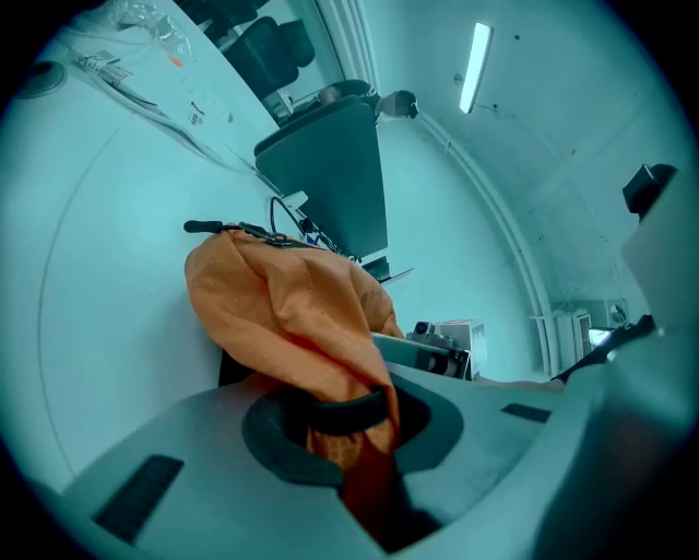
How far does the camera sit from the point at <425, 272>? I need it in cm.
216.3cm
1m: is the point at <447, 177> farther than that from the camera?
Yes
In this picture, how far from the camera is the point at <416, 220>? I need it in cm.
226.2cm
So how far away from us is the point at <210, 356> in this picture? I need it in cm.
9.7cm
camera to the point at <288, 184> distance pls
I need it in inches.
12.8in
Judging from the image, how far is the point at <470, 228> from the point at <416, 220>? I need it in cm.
82.6cm
